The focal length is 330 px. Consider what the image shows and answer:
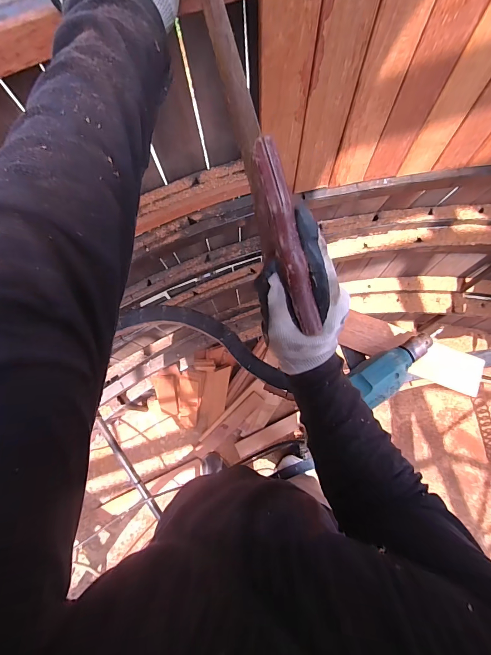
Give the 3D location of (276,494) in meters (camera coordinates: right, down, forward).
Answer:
(0.036, 0.187, 0.375)

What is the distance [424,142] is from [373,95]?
161 mm

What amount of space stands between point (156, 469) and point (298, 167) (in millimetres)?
1190

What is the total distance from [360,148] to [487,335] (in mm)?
1274

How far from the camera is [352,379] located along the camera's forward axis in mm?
479

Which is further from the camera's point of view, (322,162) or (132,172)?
(322,162)

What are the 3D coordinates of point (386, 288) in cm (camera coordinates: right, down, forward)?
(48.3, -13.6, 111.3)

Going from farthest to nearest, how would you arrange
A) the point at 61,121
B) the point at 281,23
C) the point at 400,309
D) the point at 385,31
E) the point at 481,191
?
the point at 400,309, the point at 481,191, the point at 385,31, the point at 281,23, the point at 61,121

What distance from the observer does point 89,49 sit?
0.213 metres

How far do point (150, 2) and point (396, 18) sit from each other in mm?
283

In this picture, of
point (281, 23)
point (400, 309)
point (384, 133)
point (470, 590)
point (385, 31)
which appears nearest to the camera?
point (470, 590)

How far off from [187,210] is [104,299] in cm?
39.9

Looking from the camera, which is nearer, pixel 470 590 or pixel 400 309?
pixel 470 590

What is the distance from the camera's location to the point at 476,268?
1044mm

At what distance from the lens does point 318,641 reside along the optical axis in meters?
0.187

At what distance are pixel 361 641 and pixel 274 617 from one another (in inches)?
1.92

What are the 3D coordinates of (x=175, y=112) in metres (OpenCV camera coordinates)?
(-0.100, -0.307, 0.455)

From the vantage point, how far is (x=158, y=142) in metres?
0.491

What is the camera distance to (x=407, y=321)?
4.576 feet

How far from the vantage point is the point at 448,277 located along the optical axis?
110.4 cm

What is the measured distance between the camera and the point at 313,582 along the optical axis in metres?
0.221

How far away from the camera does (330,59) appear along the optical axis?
375 mm
